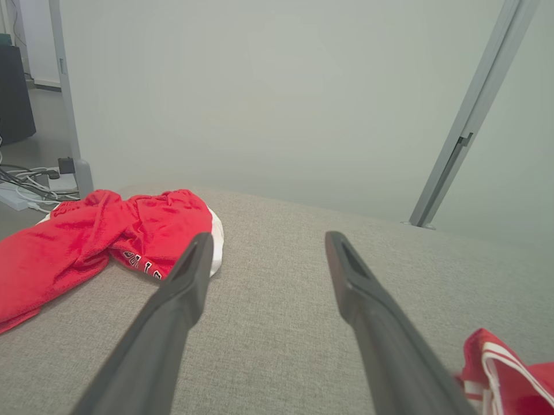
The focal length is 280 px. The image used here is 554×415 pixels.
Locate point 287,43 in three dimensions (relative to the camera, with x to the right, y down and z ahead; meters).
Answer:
(0.022, -0.352, 0.614)

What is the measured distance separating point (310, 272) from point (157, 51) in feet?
2.04

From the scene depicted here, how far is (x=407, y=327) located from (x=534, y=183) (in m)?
0.90

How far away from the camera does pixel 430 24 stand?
57.6cm

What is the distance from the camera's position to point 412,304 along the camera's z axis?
289 millimetres

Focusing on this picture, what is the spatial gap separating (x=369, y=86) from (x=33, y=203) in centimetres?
118.3

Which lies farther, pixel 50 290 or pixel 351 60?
pixel 351 60

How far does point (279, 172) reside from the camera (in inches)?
29.18

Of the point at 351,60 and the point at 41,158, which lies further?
the point at 41,158

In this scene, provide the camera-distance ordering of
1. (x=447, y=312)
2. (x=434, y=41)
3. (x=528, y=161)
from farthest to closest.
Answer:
1. (x=528, y=161)
2. (x=434, y=41)
3. (x=447, y=312)

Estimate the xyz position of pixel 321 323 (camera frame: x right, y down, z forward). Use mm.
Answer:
(40, 106, 253)

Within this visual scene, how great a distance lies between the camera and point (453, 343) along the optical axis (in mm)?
252

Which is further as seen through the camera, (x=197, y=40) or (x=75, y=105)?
(x=75, y=105)

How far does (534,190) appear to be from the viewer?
708mm

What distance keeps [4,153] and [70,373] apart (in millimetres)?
1683

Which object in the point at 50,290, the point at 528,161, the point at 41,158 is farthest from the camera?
the point at 41,158

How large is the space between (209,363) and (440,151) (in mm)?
709

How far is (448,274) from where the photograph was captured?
0.35 meters

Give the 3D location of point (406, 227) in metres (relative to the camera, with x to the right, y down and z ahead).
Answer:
(0.219, 0.034, 0.475)

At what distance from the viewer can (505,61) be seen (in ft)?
1.95

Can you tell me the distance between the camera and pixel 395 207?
765 millimetres

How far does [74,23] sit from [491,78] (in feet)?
3.11

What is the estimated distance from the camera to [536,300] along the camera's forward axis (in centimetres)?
33.1
